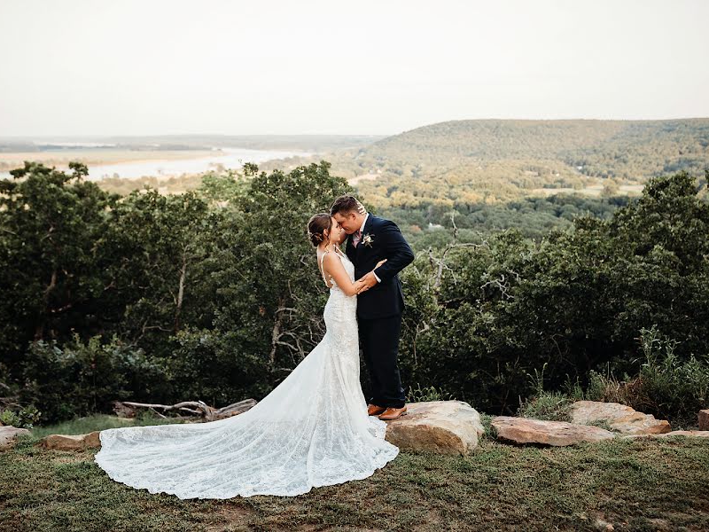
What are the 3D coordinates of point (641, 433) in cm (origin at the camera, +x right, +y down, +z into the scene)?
(283, 165, 587)

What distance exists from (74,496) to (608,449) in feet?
14.6

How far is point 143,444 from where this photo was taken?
564 centimetres

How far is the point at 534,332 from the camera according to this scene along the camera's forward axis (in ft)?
36.2

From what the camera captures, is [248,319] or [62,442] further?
[248,319]

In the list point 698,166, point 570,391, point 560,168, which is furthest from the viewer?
point 560,168

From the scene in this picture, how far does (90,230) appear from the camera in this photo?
53.4 ft

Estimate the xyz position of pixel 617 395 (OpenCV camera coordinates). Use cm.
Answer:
(323, 160, 730)

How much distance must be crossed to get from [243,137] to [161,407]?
53814 mm

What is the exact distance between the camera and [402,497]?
444 cm

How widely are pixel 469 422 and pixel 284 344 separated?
789 centimetres

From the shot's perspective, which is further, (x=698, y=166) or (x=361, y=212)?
(x=698, y=166)

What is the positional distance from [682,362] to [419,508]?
6.69m

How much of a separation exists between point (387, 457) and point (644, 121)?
162ft

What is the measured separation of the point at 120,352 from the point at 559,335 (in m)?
9.54

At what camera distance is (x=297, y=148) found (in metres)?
52.4

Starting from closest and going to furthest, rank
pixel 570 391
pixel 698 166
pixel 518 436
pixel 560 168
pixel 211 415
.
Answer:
pixel 518 436 < pixel 570 391 < pixel 211 415 < pixel 698 166 < pixel 560 168

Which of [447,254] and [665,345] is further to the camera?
[447,254]

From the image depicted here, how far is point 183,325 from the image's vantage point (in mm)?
17152

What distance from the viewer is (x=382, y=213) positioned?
2222 cm

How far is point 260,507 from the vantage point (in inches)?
172

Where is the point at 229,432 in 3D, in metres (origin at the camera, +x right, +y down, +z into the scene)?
(-1.20, 1.60, 5.66)

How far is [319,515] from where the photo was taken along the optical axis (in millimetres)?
4208
